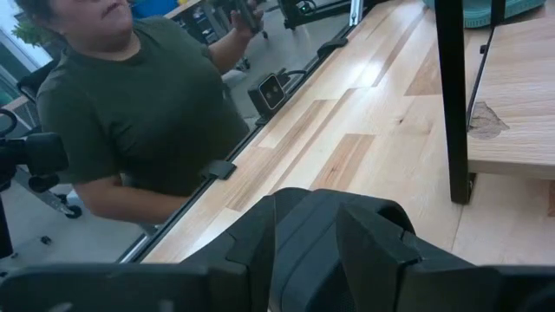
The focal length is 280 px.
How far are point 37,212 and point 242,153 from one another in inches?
143.54

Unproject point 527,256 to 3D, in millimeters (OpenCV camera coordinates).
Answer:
(146, 58, 163)

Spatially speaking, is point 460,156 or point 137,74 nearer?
point 460,156

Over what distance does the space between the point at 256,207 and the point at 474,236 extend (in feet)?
0.552

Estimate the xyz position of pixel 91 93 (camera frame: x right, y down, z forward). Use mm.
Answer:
(-315, -108, 472)

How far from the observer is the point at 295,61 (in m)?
0.591

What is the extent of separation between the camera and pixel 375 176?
26.2 cm

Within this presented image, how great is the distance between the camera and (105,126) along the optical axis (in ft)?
1.573

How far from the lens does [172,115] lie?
518 mm

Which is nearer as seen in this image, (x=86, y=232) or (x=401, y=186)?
(x=401, y=186)

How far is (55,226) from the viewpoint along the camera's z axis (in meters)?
2.552

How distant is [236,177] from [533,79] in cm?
30.2

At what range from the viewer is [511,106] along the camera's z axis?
196 millimetres

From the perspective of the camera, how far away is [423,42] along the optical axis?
0.419 m

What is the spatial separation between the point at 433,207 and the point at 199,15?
3275 mm

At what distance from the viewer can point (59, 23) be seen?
0.454m

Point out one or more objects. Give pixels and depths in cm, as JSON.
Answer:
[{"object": "green shirt", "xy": [130, 113], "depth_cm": 49.0}]

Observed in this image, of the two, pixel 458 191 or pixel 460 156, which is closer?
pixel 460 156
